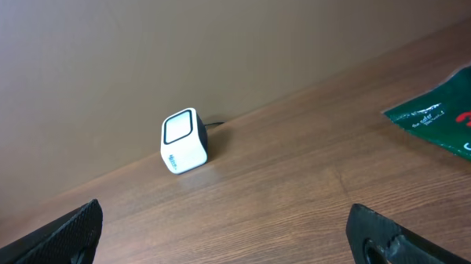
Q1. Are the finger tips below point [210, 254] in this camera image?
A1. No.

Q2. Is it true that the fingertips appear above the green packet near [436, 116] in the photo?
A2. No.

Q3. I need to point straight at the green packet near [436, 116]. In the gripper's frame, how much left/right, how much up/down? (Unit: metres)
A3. It's 0.264 m right and 0.053 m down in the gripper's frame.

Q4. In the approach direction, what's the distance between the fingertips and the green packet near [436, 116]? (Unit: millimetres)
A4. 220 mm in the pointing direction.

